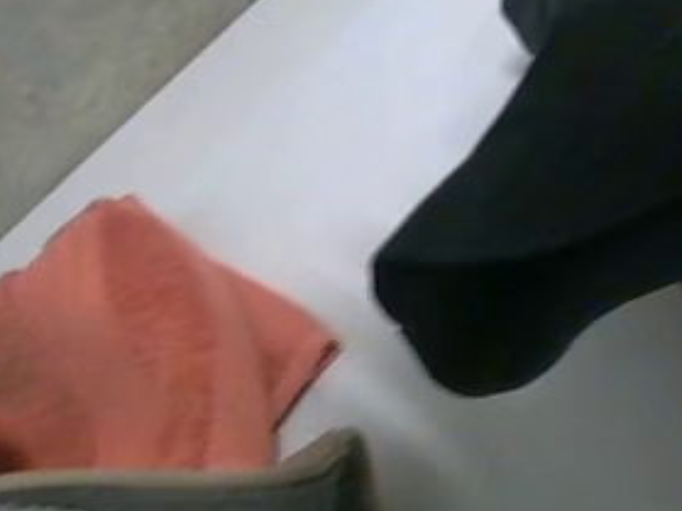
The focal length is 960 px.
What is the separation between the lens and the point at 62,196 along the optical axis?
58.8cm

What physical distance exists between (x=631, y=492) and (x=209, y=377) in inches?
4.92

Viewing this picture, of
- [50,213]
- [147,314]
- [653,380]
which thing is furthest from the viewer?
[50,213]

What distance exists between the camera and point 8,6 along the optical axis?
0.576 m

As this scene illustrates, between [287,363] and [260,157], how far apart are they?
0.160 m

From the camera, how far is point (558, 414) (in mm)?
208

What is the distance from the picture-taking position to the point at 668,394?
19.3cm

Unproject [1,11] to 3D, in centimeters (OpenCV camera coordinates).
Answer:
(-19.9, -14.5, 57.5)

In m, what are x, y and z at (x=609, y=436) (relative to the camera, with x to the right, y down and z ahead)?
(0.055, 0.037, 0.195)

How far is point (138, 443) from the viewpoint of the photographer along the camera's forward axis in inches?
11.12

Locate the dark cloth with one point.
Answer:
[680, 118]

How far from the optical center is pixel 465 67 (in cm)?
35.3

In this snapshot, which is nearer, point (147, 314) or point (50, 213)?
point (147, 314)

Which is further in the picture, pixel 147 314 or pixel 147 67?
pixel 147 67

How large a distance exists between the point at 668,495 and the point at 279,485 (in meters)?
0.071

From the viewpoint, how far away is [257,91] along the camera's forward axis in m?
0.487

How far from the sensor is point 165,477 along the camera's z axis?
0.170 metres

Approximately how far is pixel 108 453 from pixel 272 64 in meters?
0.268
